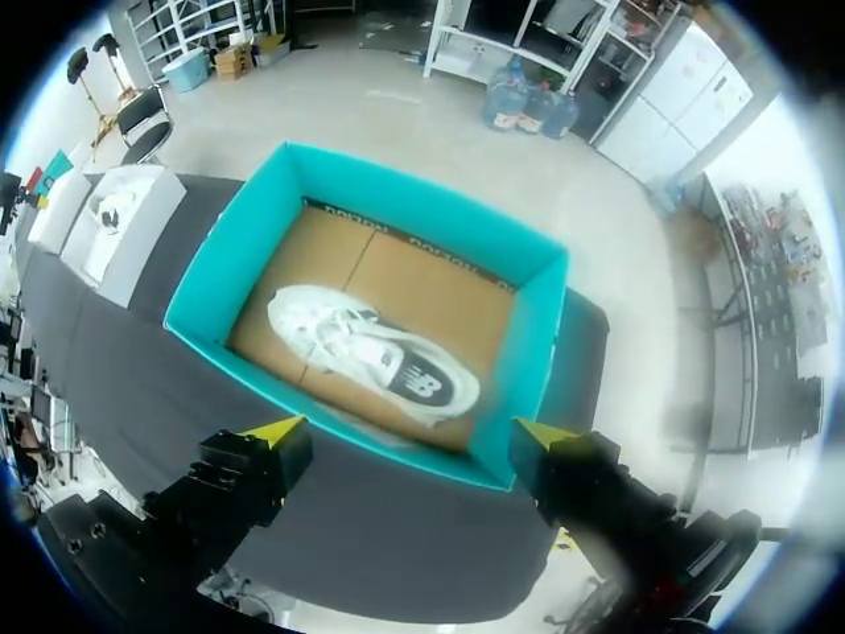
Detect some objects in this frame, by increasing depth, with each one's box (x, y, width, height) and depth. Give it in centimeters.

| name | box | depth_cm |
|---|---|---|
| light blue bin | [165, 144, 403, 346] | 28.9 |
| white sneaker | [268, 285, 213, 142] | 30.9 |
| small cardboard box | [164, 144, 404, 346] | 43.6 |
| plastic water jug | [482, 59, 46, 73] | 134.0 |
| plastic water jug | [518, 82, 38, 53] | 143.1 |
| plastic water jug | [541, 92, 39, 48] | 144.1 |

